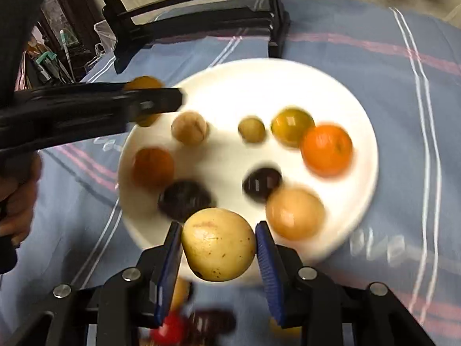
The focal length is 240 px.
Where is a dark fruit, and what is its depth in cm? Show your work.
Location: (262, 182)
Opposite edges: (249, 197), (274, 168)
Apparent span = sqrt((274 - 249)^2 + (197 - 168)^2) = 38 px
Real span: about 3.1 cm
Depth = focal length * real span / apparent span = 240 * 3.1 / 38 = 19.6 cm
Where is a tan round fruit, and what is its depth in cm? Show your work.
Location: (189, 128)
Opposite edges: (178, 140), (202, 116)
Apparent span = sqrt((202 - 178)^2 + (140 - 116)^2) = 34 px
Real span: about 3.7 cm
Depth = focal length * real span / apparent span = 240 * 3.7 / 34 = 26.1 cm
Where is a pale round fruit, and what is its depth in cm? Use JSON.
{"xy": [218, 239], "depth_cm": 11.2}
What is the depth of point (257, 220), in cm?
20.4
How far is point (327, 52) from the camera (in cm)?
30.0
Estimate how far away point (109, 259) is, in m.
0.228
